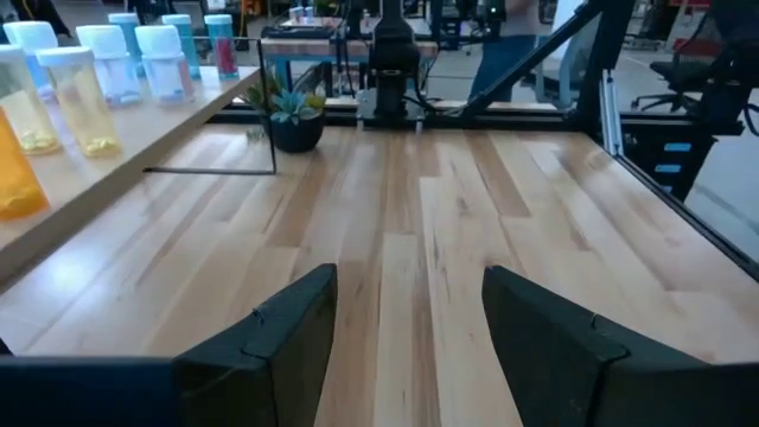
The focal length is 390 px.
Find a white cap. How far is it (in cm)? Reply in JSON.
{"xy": [101, 37], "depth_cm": 31.2}
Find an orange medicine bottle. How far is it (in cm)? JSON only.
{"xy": [21, 195], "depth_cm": 18.3}
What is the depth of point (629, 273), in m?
0.380
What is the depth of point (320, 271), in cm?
9.9
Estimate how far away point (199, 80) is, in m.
0.421
